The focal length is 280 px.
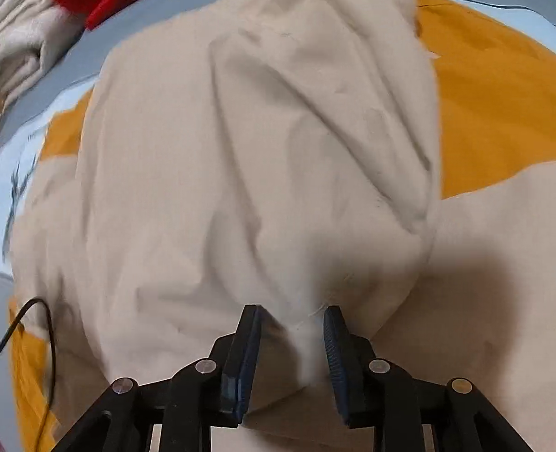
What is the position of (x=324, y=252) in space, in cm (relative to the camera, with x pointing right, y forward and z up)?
(1.9, 11.2, -1.1)

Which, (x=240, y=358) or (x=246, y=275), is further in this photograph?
(x=246, y=275)

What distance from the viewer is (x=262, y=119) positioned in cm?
13.2

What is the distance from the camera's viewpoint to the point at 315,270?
0.112 m

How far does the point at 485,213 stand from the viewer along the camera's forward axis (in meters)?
0.107

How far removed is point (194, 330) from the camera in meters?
0.124

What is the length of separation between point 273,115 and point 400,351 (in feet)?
0.406

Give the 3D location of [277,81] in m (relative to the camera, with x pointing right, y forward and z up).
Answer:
(-0.001, 0.133, 0.076)

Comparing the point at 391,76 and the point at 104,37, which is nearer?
the point at 391,76

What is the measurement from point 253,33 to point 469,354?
20.9 centimetres

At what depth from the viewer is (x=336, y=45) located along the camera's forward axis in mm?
127

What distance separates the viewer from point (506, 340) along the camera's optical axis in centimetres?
8.7

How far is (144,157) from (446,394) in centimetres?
17.6

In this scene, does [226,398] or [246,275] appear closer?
[226,398]

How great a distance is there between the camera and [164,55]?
16.4cm

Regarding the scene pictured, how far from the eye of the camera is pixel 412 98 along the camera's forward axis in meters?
0.115

